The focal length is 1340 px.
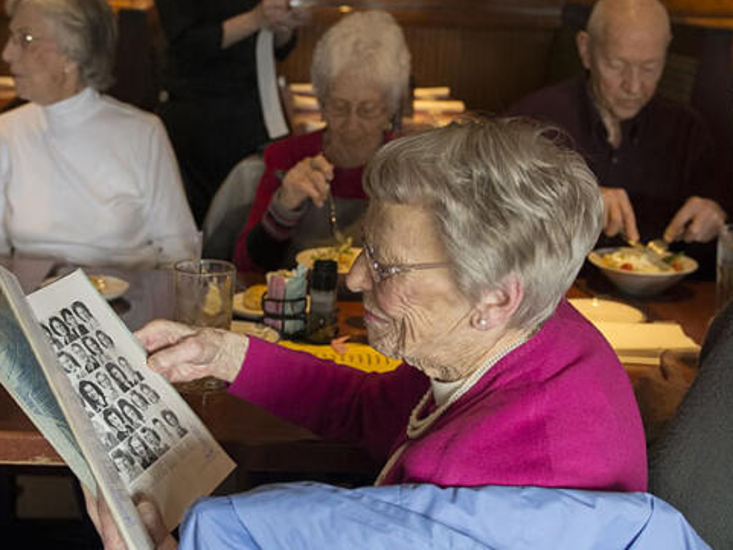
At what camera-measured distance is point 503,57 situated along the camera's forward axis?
774 centimetres

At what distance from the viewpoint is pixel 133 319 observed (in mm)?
2441

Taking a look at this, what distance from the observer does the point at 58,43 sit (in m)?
3.11

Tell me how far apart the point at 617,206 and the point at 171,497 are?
1.68 meters

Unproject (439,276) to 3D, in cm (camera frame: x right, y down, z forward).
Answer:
(8, 0, 150)

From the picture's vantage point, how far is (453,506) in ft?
3.89

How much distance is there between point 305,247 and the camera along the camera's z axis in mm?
3042

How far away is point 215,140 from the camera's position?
15.6 feet

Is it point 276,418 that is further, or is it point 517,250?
point 276,418

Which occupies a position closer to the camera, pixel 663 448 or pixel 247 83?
pixel 663 448

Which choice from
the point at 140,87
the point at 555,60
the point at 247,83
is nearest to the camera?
the point at 247,83

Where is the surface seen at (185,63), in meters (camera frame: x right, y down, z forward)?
(-0.64, -0.75, 4.69)

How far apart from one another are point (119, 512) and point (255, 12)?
10.5ft

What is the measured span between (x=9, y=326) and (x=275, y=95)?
2.76 metres

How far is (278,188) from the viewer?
300 cm

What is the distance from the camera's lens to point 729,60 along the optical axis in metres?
4.91

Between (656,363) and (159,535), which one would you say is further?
(656,363)

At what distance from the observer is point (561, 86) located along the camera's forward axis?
12.0 feet

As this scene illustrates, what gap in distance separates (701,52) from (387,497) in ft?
13.5

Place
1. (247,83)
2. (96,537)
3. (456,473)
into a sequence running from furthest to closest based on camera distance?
(247,83) → (96,537) → (456,473)

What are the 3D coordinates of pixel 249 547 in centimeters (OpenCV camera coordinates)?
(-11, 25, 122)

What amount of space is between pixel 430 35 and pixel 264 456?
5.93 meters

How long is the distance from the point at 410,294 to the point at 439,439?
7.2 inches
